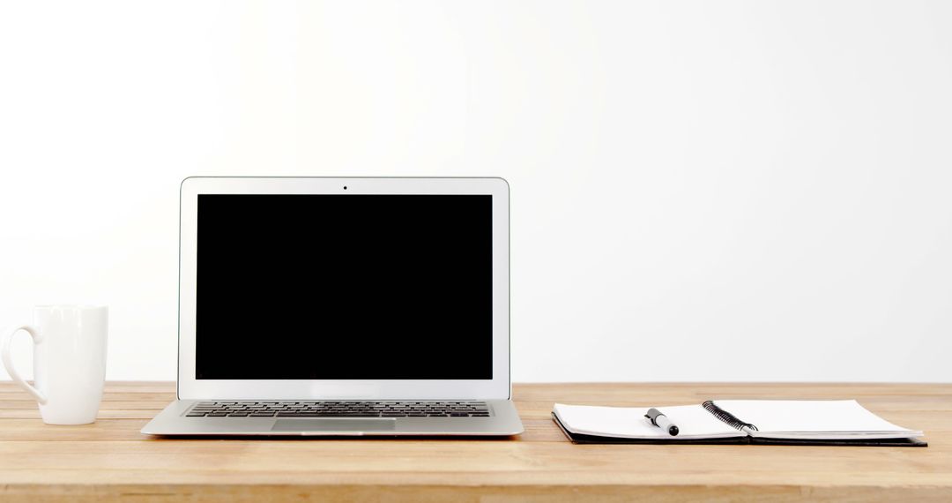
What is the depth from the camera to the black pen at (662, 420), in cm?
83.0
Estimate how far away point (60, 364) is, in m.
0.86
